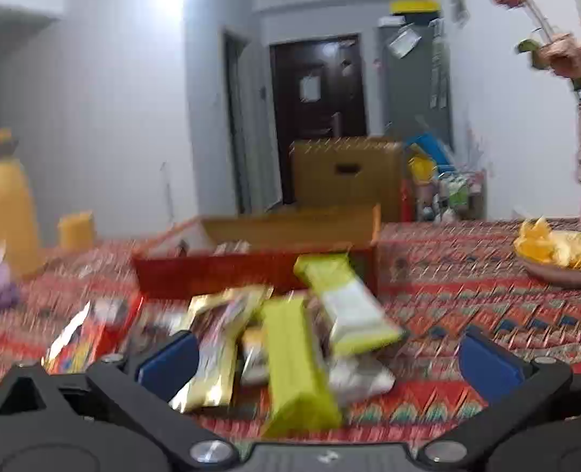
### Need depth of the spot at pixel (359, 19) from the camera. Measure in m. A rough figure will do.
Approx. 4.37 meters.

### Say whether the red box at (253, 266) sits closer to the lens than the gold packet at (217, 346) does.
No.

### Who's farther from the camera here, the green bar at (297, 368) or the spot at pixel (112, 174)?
The spot at pixel (112, 174).

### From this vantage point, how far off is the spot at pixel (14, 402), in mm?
Approx. 65 millimeters.

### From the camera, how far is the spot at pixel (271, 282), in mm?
Approx. 481 millimeters.

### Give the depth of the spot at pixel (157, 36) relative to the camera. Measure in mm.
Approx. 2782 millimeters.

